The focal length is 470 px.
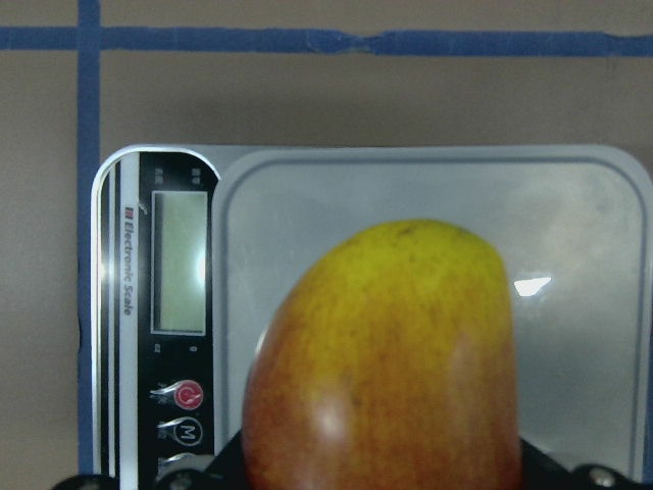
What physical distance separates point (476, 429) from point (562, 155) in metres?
0.10

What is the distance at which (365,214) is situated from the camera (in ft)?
0.53

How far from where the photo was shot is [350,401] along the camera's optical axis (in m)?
0.11

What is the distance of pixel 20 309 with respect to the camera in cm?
21.0

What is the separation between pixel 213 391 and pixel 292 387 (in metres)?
0.07

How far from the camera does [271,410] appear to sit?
11.6 centimetres

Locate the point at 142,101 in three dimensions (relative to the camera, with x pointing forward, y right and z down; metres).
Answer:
(0.201, -0.079, -0.062)

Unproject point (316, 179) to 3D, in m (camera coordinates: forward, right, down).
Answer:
(0.162, -0.004, -0.023)

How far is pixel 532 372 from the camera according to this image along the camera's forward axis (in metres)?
0.16

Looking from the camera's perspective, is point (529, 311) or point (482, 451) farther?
point (529, 311)

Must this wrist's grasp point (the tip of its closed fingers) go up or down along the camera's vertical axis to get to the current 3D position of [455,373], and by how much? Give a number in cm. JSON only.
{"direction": "up", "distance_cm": 2.6}

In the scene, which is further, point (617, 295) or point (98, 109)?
point (98, 109)

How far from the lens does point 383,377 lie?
0.12m

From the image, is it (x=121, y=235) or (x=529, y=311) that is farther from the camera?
(x=121, y=235)

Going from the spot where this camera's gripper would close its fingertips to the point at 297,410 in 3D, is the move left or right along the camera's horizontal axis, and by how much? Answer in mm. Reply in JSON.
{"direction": "left", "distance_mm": 20}

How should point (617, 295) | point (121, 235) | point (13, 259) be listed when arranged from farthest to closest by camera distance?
point (13, 259) → point (121, 235) → point (617, 295)

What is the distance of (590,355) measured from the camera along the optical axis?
6.23 inches

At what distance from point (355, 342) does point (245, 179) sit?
7.5 cm

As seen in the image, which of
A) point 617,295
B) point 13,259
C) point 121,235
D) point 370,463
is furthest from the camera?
point 13,259

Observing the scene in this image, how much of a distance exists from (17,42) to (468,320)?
0.22 metres

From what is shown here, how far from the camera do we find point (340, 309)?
0.12 meters

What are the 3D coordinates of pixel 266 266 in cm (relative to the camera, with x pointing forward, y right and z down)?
(16.5, -2.2, 0.7)

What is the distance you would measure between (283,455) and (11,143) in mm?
185

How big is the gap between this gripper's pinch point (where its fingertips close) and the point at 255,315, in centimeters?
5.1

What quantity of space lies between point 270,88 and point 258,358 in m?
0.12

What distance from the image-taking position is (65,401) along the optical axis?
21.1 centimetres

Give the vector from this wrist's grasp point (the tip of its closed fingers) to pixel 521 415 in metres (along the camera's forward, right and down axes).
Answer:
(0.001, 0.053, 0.000)
